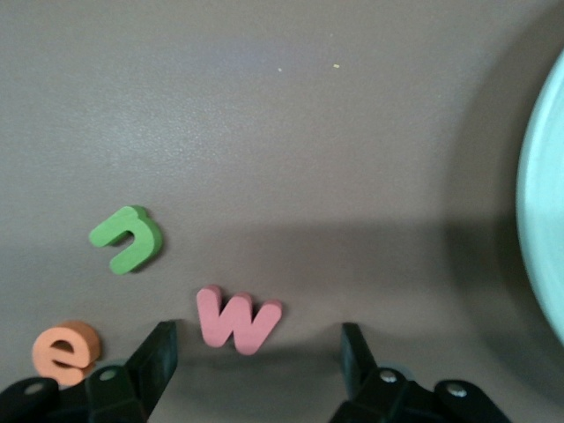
Question: Do I correct left or right to get aligned with the blue plate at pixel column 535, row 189?
a: right
b: left
Answer: a

Question: Looking at the wrist camera feed, what's the up/down separation between the blue plate and the gripper's pointing line?
a: 0.07 m down
b: 0.07 m up
Answer: b

